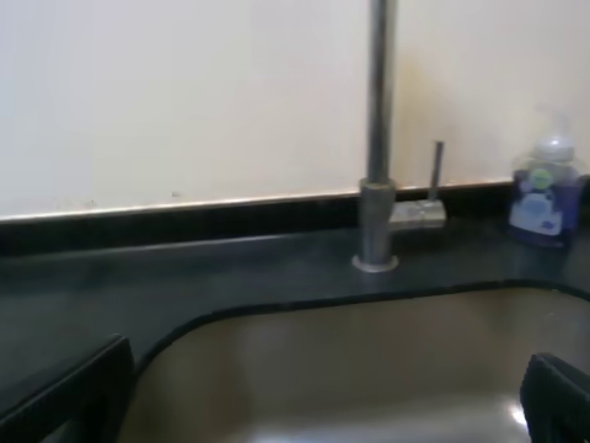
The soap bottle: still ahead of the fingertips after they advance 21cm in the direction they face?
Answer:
yes
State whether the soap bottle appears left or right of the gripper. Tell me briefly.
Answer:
Right, no doubt.
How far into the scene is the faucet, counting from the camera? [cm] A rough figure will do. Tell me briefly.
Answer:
Its depth is about 40cm.
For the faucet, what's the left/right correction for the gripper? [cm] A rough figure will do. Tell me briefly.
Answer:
I'd say 5cm right.
